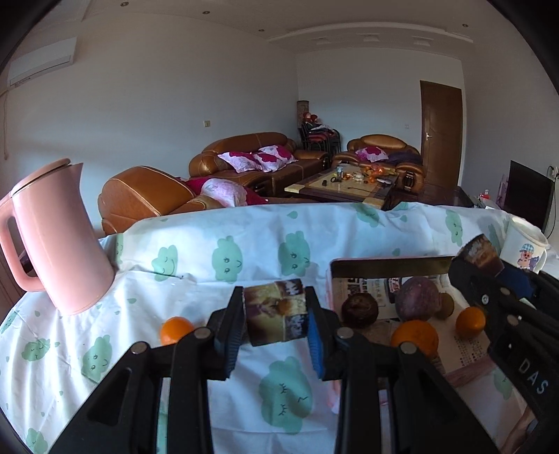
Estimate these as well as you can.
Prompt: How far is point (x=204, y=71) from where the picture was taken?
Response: 208.9 cm

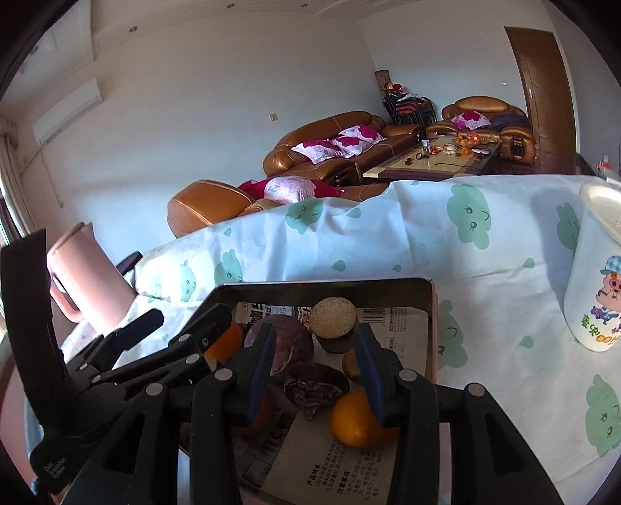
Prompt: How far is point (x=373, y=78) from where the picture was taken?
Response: 318.8 cm

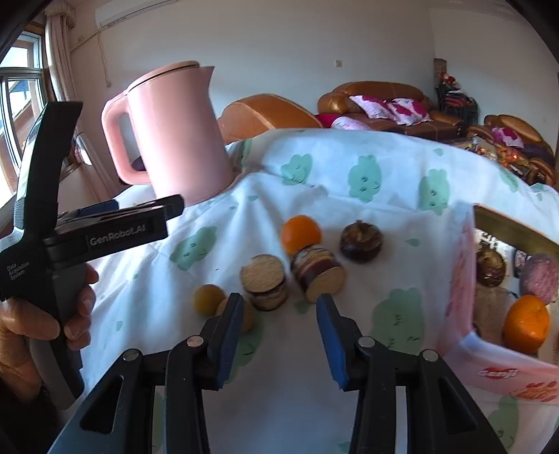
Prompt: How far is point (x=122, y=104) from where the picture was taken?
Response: 23.8 cm

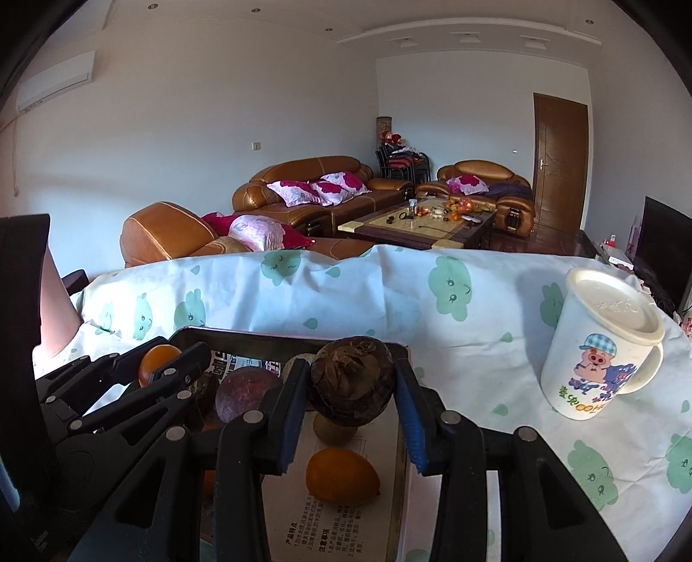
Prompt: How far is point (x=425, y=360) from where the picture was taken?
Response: 22.2 cm

